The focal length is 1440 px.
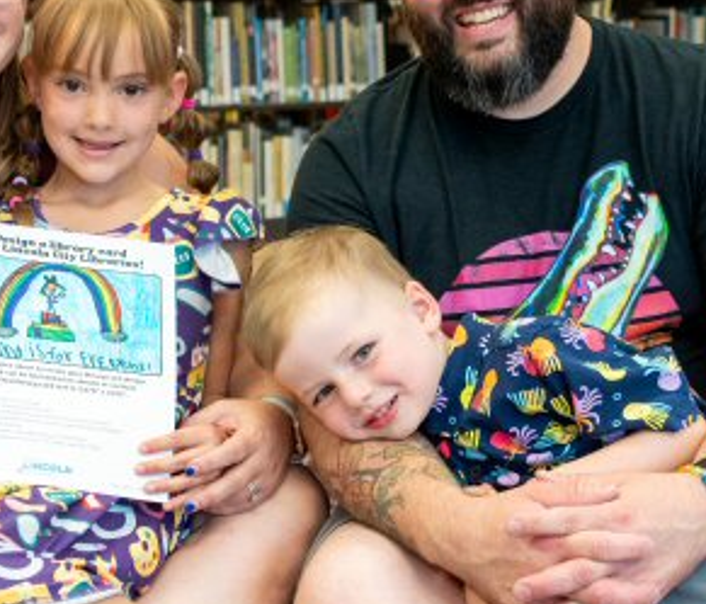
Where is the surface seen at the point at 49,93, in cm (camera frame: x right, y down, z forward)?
(-34, -23, 162)

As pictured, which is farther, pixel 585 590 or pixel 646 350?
pixel 646 350

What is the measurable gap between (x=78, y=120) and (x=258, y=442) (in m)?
0.41

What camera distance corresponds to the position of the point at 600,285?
165cm

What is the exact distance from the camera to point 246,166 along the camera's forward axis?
533 cm

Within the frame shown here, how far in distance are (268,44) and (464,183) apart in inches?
143

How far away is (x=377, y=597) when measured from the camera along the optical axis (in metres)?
1.42

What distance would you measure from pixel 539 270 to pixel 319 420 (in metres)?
0.31

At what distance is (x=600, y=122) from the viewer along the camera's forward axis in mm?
1710

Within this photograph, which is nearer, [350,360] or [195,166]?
[350,360]

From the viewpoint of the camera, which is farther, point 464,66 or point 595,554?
point 464,66

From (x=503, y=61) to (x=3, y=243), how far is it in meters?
0.61

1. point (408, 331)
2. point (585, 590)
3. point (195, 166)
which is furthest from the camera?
point (195, 166)

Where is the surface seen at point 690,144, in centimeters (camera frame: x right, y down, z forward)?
(39, -18, 167)

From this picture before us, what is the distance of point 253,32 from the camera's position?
5213 mm

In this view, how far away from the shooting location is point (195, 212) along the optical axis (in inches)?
65.6

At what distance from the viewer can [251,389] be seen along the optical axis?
5.65 feet

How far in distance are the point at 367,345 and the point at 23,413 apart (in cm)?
37

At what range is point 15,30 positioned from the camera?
1.63m

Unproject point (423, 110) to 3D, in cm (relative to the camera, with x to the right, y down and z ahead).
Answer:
(9, -24, 181)

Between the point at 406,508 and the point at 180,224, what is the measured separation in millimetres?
438

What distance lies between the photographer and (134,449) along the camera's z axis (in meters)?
1.53

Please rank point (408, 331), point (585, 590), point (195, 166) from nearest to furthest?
point (585, 590) < point (408, 331) < point (195, 166)
